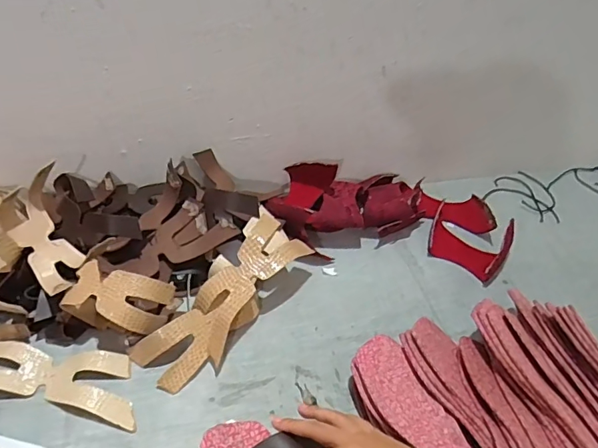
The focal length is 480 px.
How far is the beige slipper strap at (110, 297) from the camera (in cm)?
59.6
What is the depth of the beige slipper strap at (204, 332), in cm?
62.4
